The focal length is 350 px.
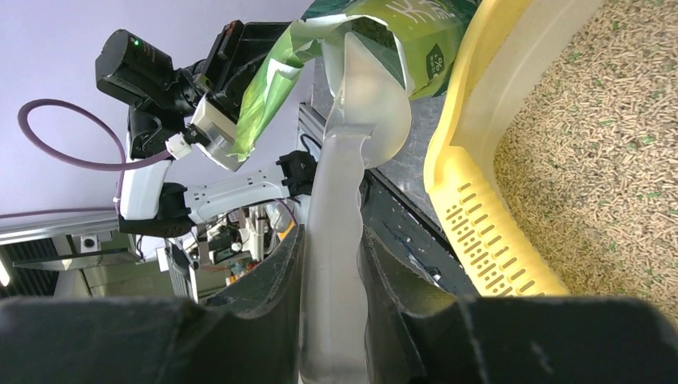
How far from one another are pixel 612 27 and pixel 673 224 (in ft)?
0.53

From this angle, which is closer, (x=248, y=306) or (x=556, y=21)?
(x=248, y=306)

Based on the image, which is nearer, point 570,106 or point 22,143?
point 570,106

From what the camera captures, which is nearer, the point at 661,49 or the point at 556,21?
the point at 661,49

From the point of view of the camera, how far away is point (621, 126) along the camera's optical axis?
0.28m

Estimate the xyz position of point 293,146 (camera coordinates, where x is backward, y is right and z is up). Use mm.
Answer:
(-1046, -133, 139)

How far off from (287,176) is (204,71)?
34.4cm

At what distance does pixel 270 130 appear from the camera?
0.99 metres

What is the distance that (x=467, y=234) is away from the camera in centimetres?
35.1

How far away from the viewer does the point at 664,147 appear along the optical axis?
0.26 meters

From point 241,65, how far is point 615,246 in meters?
0.40

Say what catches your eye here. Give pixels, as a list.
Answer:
- clear plastic scoop (352,161)

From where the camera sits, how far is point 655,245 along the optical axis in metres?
0.27

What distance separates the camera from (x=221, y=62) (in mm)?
368

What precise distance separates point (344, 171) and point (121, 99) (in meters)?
0.36

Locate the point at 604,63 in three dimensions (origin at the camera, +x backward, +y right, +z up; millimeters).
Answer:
(-286, 224, 108)

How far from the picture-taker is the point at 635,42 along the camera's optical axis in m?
0.27

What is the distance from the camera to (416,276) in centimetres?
9.1
